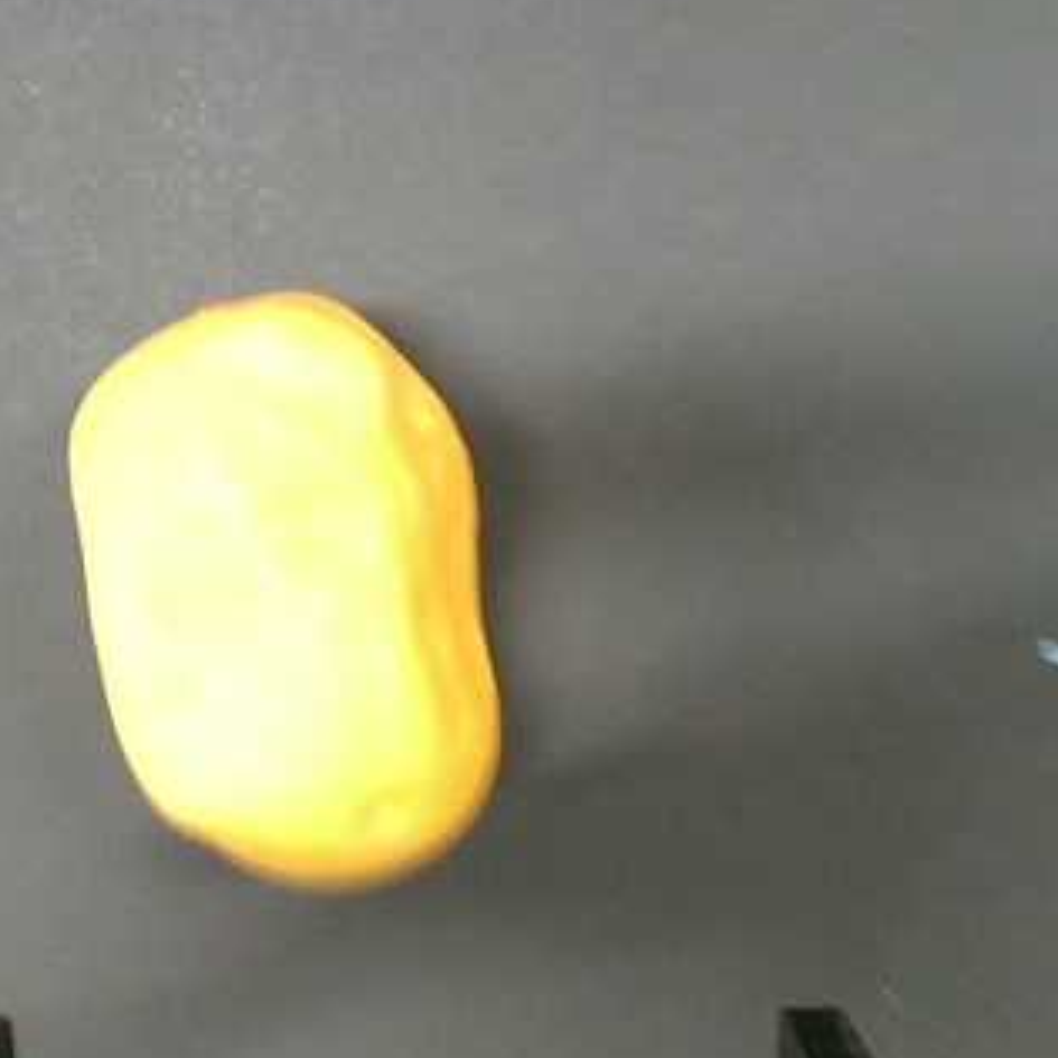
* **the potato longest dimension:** 8.9 cm
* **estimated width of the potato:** 5.8 cm
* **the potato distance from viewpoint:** 18.2 cm
